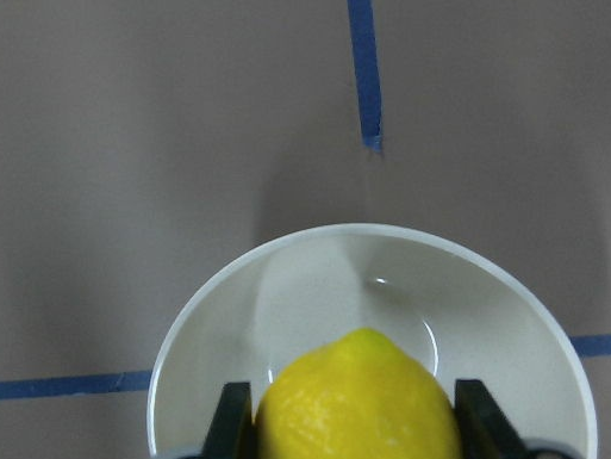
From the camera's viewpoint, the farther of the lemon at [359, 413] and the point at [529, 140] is the point at [529, 140].
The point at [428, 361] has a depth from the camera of 10.1in.
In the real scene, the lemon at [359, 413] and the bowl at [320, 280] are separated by 4.7in, point to point.
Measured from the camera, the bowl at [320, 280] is 10.0in away.
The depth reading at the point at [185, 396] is 8.6in.
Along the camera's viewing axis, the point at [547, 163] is 9.1in out.
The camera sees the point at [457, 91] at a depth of 9.1in.
